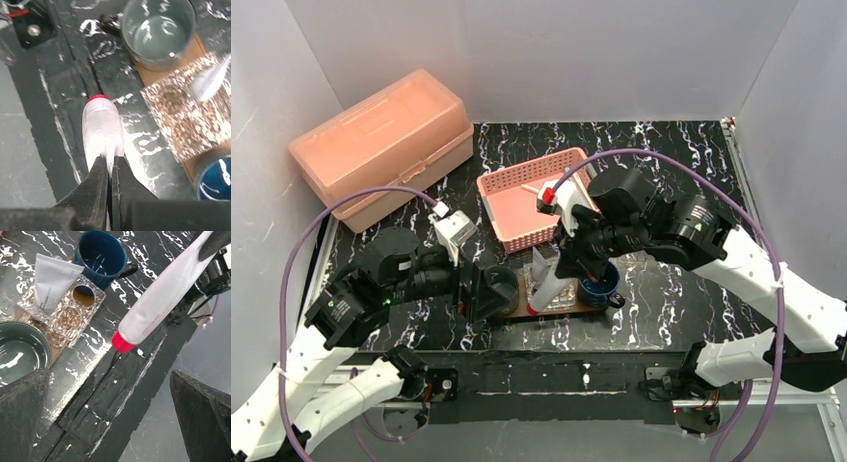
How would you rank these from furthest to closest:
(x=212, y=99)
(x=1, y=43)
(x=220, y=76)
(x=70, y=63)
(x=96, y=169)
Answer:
(x=70, y=63) → (x=212, y=99) → (x=220, y=76) → (x=1, y=43) → (x=96, y=169)

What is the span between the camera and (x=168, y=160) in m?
0.432

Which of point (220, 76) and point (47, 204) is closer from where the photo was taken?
point (220, 76)

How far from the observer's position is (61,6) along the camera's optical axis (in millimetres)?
472

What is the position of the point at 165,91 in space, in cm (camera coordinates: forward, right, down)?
(33.0, 6.1, -2.8)

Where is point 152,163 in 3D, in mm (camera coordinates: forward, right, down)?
(437, 61, 78)

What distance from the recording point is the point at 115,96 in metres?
0.450

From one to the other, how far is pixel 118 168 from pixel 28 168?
15.98 inches

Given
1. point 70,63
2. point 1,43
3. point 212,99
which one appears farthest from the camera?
point 70,63

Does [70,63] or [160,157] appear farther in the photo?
[70,63]

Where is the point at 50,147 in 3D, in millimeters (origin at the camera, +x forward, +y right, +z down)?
(472, -114, 57)

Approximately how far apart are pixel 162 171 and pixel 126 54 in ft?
0.657

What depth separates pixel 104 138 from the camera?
0.158 meters

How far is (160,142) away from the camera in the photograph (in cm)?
43.5

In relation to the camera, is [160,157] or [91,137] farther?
[160,157]

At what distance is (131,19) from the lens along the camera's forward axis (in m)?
0.355

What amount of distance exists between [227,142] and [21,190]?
35.8 centimetres

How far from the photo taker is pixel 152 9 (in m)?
0.372

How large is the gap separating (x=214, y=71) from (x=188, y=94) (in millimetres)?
78

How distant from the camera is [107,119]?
18.0 centimetres

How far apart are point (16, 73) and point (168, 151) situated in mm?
301

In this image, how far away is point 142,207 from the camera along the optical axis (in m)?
0.034

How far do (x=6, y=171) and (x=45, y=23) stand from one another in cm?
27.4
